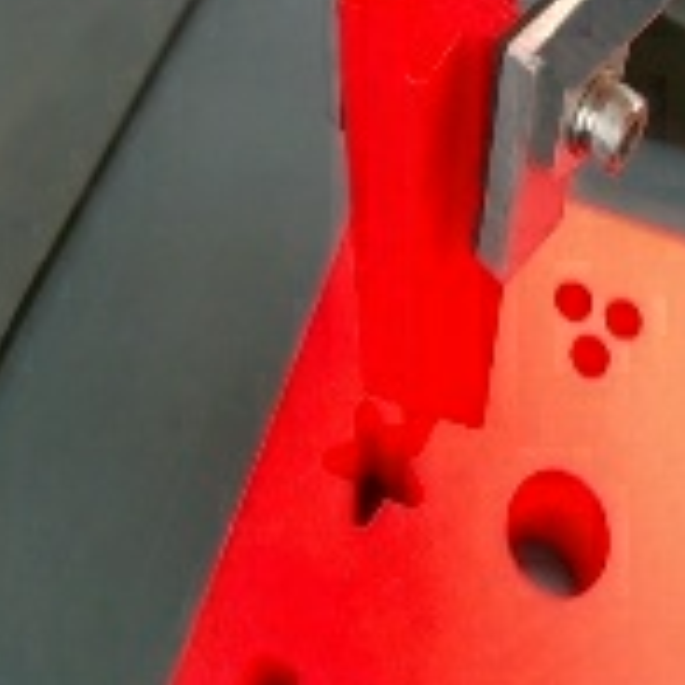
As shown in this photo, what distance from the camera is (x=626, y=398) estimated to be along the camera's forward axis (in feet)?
0.872

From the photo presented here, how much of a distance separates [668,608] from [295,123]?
26.2 centimetres

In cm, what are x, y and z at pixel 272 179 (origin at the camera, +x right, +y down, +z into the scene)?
(-3.6, -6.4, 38.4)

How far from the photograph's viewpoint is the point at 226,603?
248 mm

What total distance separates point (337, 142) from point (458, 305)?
0.255 metres

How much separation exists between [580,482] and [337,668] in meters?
0.097

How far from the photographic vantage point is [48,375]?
346 mm

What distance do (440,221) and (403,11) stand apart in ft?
0.095

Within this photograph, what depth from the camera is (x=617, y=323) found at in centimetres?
28.7

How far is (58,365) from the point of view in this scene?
34.7 centimetres

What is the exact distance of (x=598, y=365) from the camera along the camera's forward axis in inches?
11.01

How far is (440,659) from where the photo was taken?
23.4 centimetres

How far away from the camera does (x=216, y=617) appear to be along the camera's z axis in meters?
0.246

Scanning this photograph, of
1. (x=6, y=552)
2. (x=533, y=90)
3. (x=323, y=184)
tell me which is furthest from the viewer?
(x=323, y=184)

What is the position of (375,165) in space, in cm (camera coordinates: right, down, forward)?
(0.6, -2.4, 13.2)

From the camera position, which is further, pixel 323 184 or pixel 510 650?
pixel 323 184

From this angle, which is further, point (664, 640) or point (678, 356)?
point (678, 356)

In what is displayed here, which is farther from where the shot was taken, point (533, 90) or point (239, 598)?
point (239, 598)

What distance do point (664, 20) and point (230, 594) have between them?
0.896ft

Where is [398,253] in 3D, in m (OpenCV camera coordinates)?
(0.011, -0.013, 0.139)

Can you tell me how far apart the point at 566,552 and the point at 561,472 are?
3.2cm

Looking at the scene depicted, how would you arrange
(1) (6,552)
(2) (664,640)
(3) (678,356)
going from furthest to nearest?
(1) (6,552) > (3) (678,356) > (2) (664,640)

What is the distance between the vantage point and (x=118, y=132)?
40.5cm
